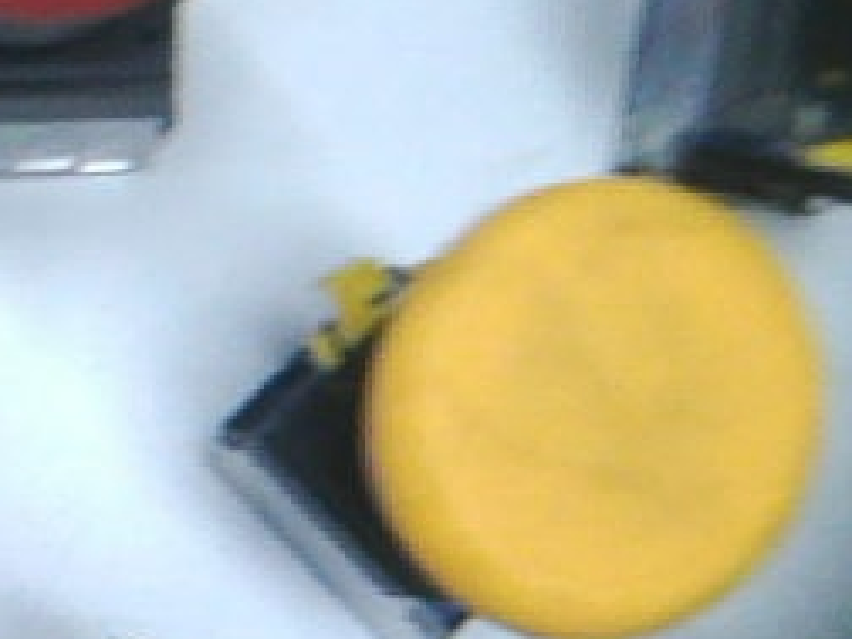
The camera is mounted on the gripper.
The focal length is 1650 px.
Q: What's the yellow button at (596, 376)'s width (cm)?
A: approx. 3.8 centimeters
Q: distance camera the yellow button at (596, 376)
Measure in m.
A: approx. 0.133 meters
